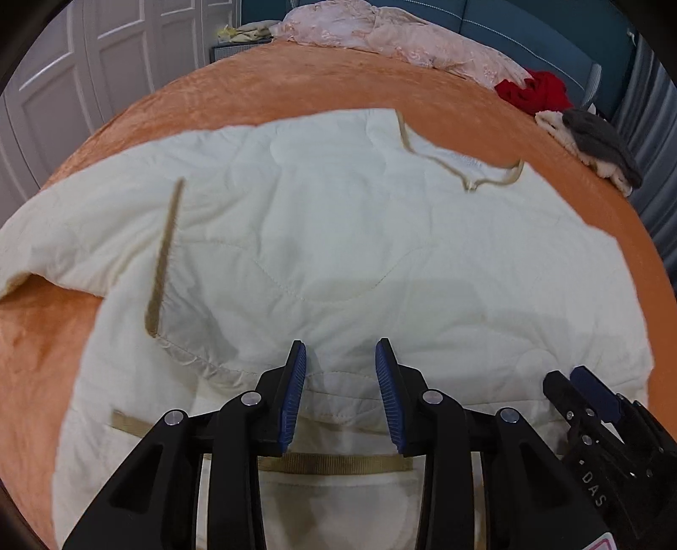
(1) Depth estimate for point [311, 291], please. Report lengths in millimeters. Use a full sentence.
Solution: The camera is separated from point [311, 291] by 144 millimetres.
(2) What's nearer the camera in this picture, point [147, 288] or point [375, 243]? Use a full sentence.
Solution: In the depth comparison of point [147, 288] and point [375, 243], the closer one is point [147, 288].
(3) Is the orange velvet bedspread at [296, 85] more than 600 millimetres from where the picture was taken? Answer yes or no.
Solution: No.
